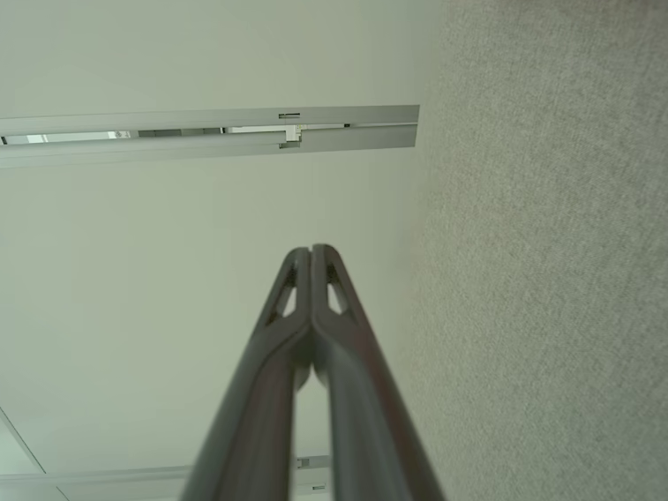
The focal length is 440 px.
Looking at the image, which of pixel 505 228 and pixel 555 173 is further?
pixel 505 228

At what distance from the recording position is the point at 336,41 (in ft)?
2.01

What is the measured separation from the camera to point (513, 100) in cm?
23.3

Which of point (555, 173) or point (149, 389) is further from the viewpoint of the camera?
point (149, 389)

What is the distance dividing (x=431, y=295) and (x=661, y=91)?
25.2cm

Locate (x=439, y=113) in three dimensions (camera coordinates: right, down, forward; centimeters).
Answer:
(8.3, -10.7, 34.0)

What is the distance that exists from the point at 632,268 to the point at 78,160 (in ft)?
2.27

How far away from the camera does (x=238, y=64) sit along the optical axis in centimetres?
60.6

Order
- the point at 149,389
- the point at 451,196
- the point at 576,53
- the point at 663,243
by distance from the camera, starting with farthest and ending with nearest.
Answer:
the point at 149,389
the point at 451,196
the point at 576,53
the point at 663,243

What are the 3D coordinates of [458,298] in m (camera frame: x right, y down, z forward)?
(0.088, 0.034, 0.319)

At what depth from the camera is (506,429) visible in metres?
0.27

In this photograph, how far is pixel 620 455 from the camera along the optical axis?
18.2cm

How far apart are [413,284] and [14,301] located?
2.511 ft

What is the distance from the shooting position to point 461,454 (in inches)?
13.07

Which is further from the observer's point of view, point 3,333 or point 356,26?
point 3,333

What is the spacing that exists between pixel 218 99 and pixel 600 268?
0.58 m

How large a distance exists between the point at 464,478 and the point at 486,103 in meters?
0.26

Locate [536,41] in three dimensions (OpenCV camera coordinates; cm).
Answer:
(9.7, -10.1, 20.9)

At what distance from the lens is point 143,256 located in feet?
2.50

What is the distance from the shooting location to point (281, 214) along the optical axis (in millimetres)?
774

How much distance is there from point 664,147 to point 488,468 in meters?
0.23

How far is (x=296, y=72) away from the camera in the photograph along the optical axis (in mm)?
629

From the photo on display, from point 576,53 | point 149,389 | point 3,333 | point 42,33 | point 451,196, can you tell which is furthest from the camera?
point 149,389
